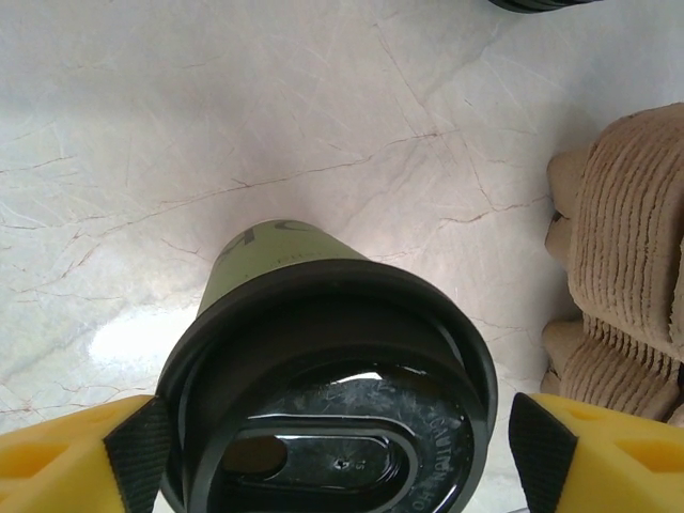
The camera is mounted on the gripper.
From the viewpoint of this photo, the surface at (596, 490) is 65 mm away.
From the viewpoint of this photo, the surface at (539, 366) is 282 mm away.
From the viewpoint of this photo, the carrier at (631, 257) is 169 mm away.
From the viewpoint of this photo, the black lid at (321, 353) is 84 mm away.
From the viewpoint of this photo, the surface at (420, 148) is 210 mm away.
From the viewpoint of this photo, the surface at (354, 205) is 210 mm away.
